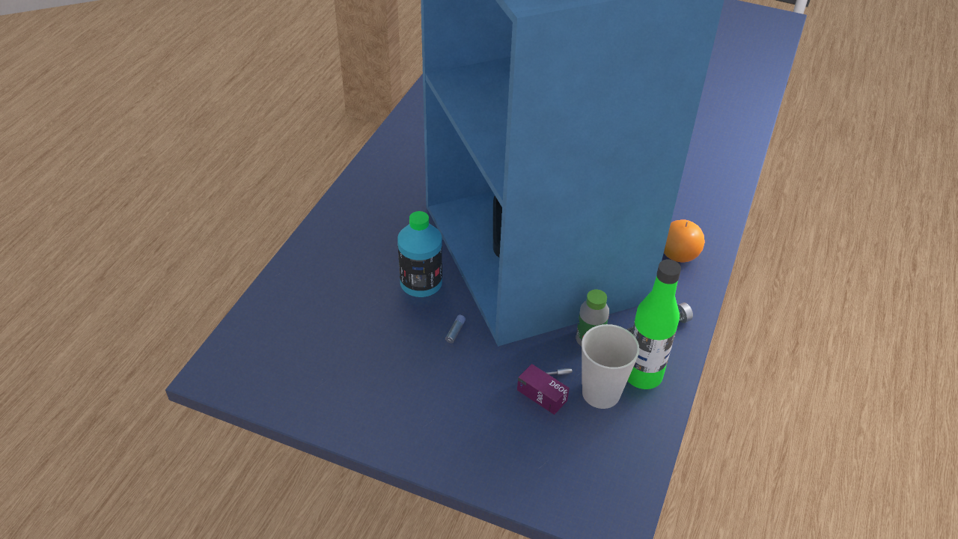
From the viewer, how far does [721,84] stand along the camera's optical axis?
1912 mm

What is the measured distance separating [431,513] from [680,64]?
4.352 feet

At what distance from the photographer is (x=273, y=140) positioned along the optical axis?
3.06 meters

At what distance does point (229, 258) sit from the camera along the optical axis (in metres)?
2.66

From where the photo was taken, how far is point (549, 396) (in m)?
1.29

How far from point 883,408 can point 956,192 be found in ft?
3.33

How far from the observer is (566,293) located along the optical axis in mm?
1367

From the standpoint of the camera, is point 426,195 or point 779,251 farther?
point 779,251

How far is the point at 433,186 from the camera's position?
5.160 feet

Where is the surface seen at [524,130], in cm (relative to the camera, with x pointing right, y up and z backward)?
(5.6, 17.1, -110.5)

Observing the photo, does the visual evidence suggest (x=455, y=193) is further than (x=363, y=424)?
Yes

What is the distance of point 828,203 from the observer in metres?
2.90

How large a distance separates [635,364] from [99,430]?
1.51 metres

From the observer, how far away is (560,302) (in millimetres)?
1377

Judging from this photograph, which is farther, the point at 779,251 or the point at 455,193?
the point at 779,251

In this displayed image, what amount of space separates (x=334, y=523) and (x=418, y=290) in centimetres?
86.3

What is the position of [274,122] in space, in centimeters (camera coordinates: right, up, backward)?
(-71.6, 51.5, -313.3)
